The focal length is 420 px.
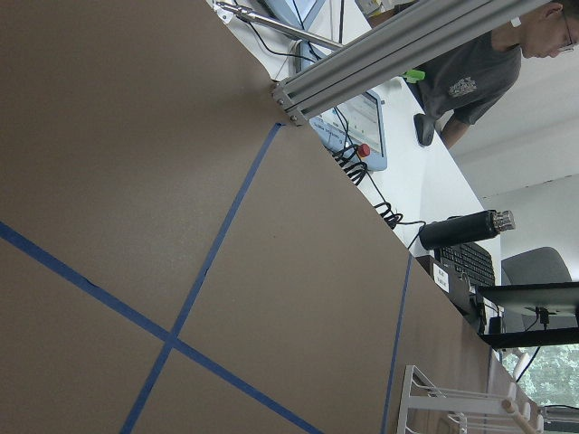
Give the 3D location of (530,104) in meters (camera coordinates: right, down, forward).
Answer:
(1.397, -0.668, 2.435)

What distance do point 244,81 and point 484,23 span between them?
0.303 metres

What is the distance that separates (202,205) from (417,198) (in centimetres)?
83.4

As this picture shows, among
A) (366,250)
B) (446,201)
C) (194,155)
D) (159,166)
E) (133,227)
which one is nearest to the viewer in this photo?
(133,227)

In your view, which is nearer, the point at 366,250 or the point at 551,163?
the point at 366,250

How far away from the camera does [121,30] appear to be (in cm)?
45.2

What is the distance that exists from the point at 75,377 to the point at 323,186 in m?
0.437

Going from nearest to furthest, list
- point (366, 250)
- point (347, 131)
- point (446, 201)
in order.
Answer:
point (366, 250) → point (347, 131) → point (446, 201)

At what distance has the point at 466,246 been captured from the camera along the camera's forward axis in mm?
1318

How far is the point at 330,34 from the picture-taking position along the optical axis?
1.024 meters

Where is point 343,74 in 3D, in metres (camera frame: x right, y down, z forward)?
(0.070, -0.191, 0.555)

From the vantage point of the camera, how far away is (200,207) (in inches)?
18.72

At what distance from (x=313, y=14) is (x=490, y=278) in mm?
1039

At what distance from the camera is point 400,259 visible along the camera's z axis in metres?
0.803

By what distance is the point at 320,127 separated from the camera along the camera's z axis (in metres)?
0.832

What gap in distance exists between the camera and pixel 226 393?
0.444 m

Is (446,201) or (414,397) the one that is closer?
(414,397)

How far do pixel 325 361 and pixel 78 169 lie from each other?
1.276 feet

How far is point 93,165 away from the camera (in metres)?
0.394

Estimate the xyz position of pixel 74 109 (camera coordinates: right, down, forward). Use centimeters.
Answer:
(-20.1, -10.3, 39.3)

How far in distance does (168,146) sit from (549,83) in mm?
2638

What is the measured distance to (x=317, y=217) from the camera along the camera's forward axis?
0.636 meters

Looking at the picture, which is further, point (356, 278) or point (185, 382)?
point (356, 278)
